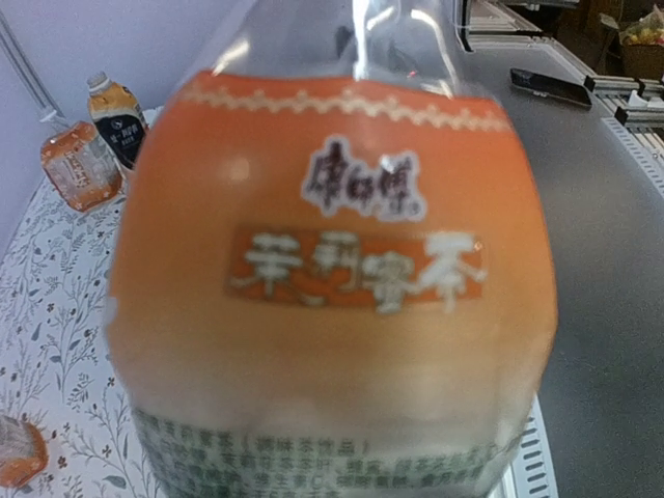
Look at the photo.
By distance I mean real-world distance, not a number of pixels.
**Question:** Can you estimate how far the spot at <128, 66> is from the spot at <39, 367>? No need to be exact.
**Answer:** Straight line: 26in.

**Question:** What is the distance between the camera and the spot at <621, 178>? No need to be exact.
**Answer:** About 16in from the camera.

**Question:** quick q: the spot at <166, 28> under 20in from the cam? Yes or no?
**Answer:** No.

**Question:** What's the distance from my viewpoint to the spot at <537, 462>? No need to be exact.
**Answer:** Roughly 9in.

**Question:** What's the additional depth of the spot at <128, 66> compared with the spot at <44, 325>? No need to be exact.
**Answer:** It's 10in farther away.

**Question:** camera to the spot at <590, 142> longer than camera to the spot at <39, 367>? Yes or no?
**Answer:** Yes.

